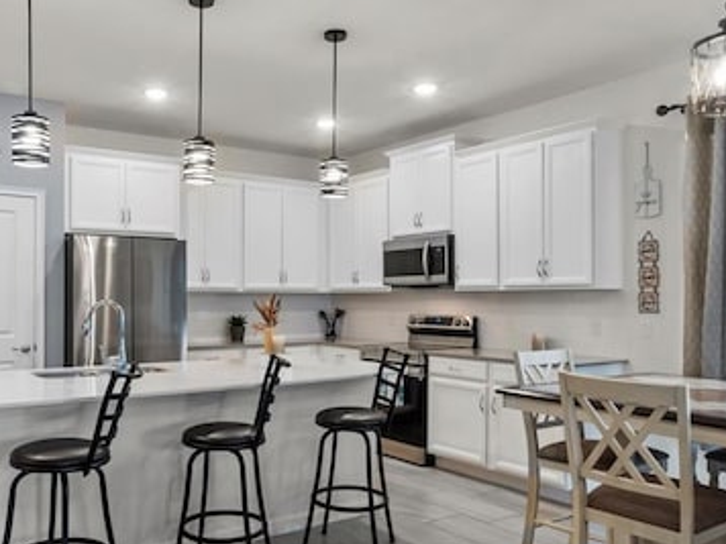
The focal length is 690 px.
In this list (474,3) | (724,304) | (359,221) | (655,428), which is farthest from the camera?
(359,221)

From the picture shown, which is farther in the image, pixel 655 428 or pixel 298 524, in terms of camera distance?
pixel 298 524

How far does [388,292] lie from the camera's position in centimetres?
649

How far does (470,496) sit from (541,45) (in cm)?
275

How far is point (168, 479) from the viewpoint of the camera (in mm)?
3231

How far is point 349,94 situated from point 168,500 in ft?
9.82

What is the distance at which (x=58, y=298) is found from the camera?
477 cm

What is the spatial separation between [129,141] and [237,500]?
3.49m

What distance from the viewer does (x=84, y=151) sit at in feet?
16.4

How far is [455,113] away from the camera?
5.47m

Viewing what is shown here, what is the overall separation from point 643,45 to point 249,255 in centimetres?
338

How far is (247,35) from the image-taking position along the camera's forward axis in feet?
12.3

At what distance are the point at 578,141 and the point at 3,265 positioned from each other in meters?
3.94

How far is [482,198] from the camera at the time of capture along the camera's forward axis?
5.24 m

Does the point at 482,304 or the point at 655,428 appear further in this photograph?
the point at 482,304

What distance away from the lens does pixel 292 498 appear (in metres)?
3.74

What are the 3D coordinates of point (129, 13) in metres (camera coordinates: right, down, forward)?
(-1.17, -1.29, 3.38)

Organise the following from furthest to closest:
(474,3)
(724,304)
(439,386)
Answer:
(439,386) → (724,304) → (474,3)

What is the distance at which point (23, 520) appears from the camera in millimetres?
2784

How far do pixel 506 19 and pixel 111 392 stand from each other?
2.69m

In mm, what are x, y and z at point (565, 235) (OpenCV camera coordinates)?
(1311, -234, 4783)

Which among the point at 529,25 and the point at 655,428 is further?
the point at 529,25

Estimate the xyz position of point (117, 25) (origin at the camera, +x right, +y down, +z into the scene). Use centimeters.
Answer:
(-128, -128, 352)
